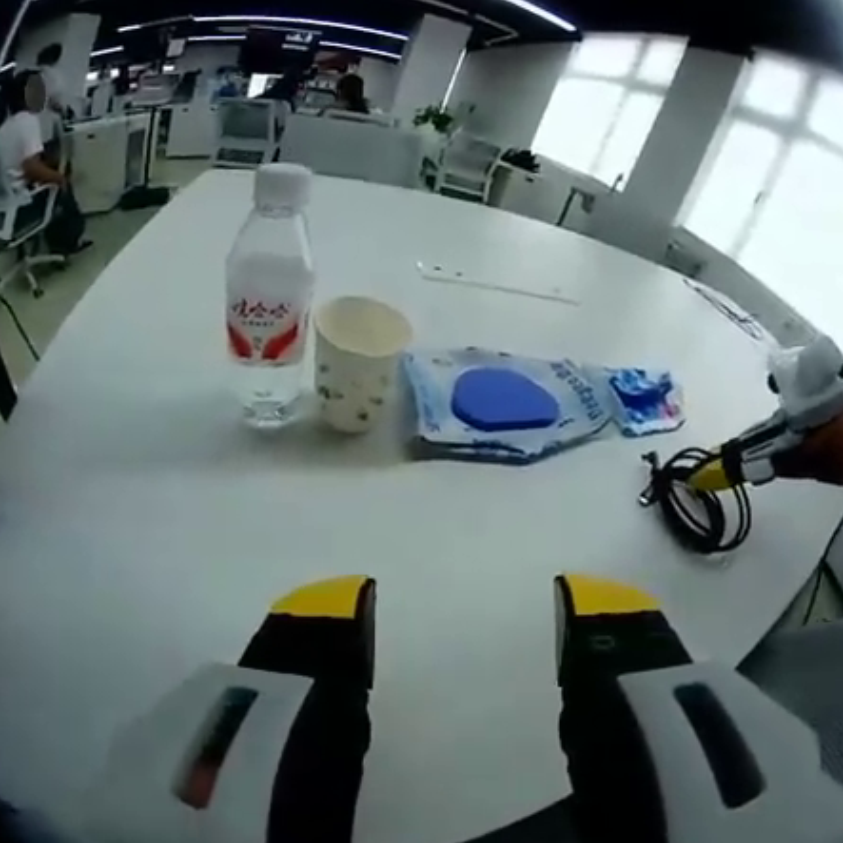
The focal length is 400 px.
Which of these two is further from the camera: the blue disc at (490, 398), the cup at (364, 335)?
blue disc
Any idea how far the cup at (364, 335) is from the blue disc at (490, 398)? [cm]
13.1
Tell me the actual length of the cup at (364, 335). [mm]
96
